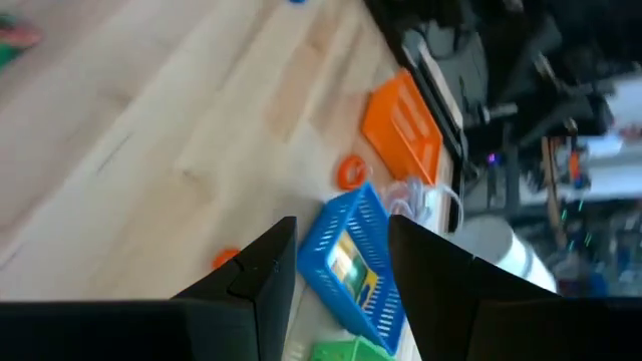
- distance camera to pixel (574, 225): 121.6in.
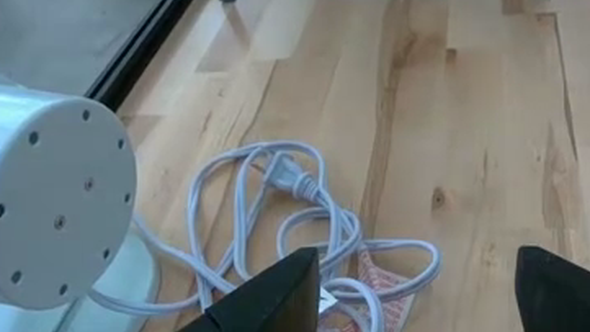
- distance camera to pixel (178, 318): 12.1in.
